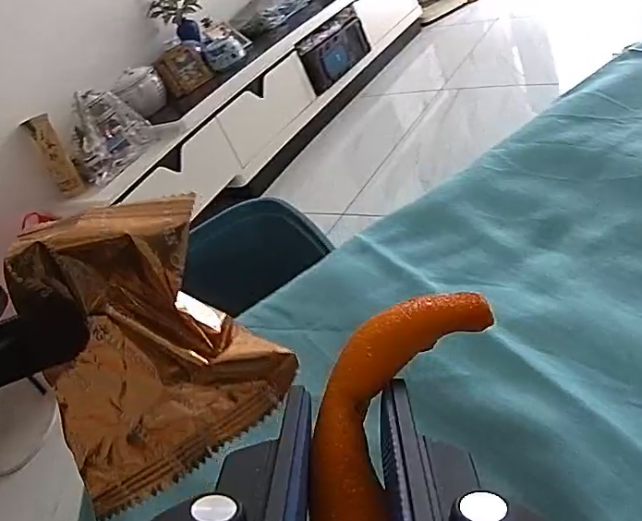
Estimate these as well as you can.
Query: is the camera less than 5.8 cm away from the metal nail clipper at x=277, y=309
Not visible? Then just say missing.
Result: missing
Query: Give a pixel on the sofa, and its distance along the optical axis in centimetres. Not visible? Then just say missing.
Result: missing
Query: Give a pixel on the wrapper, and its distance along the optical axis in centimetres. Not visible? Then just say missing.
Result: x=144, y=353, 14 cm
